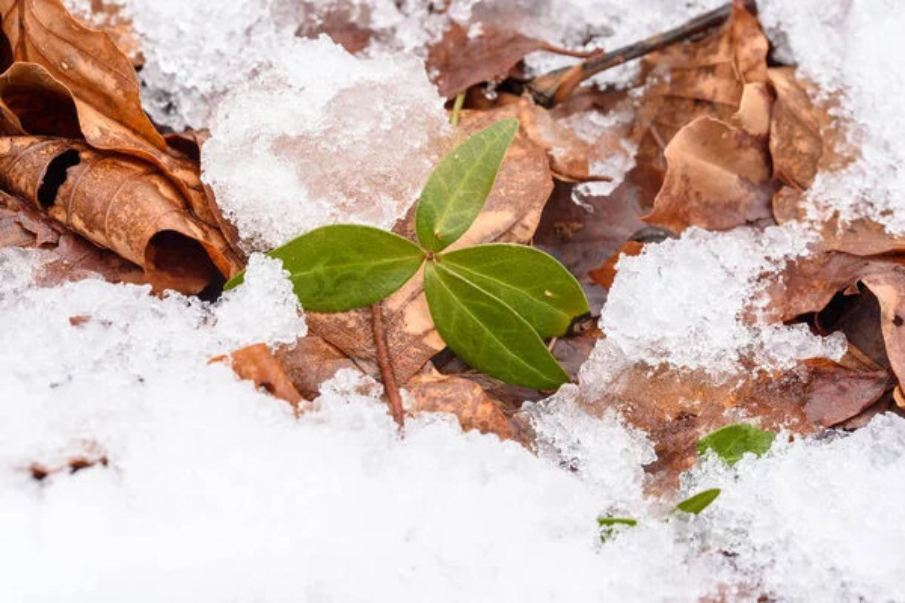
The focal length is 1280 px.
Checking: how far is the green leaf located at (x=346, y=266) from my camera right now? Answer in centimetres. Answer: 28.8
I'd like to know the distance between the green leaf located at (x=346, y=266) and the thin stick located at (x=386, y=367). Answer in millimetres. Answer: 25
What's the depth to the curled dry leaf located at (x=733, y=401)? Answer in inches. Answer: 11.6
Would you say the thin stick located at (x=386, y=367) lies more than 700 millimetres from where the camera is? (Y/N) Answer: N.
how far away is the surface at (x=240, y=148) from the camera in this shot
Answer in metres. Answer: 0.304
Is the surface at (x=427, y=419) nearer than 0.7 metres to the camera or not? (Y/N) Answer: Y.
